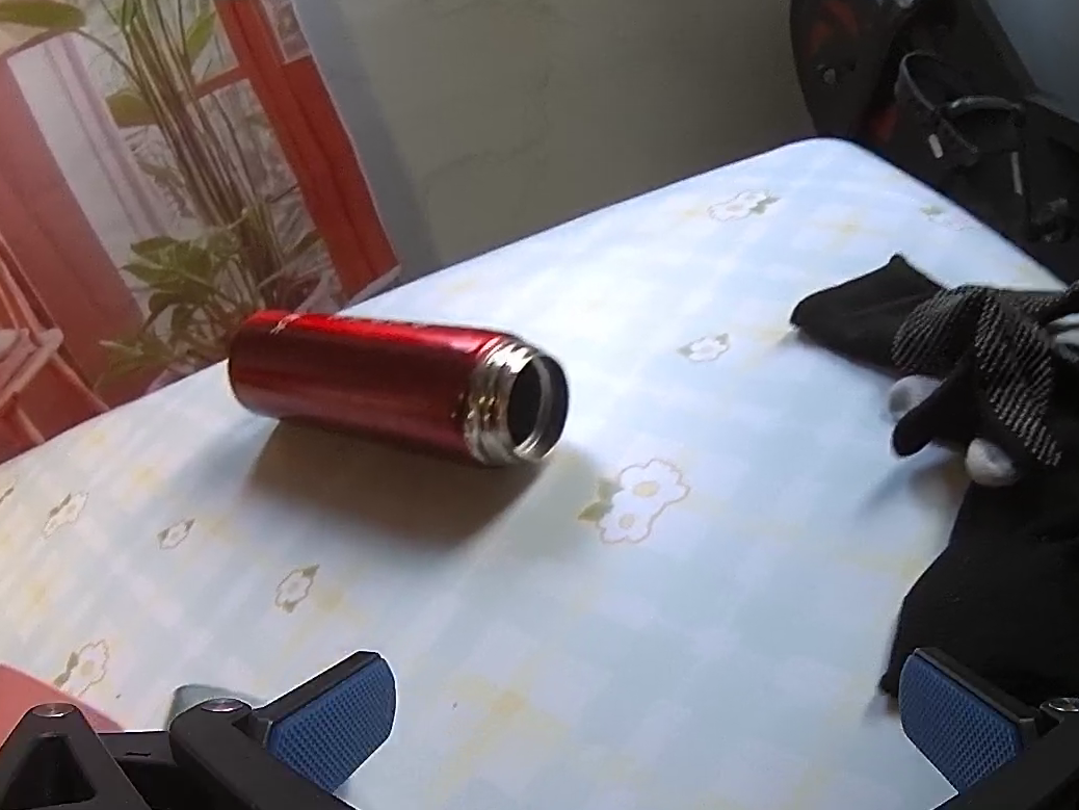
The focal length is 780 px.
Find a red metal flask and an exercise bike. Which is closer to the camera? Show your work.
Red metal flask: pixel (461, 392), depth ≈ 31.0 cm
Exercise bike: pixel (911, 69), depth ≈ 66.8 cm
Compare the depths: 31.0 < 66.8
Closer: red metal flask
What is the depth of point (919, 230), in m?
0.42
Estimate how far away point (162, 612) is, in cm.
33.4
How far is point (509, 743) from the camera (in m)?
0.25
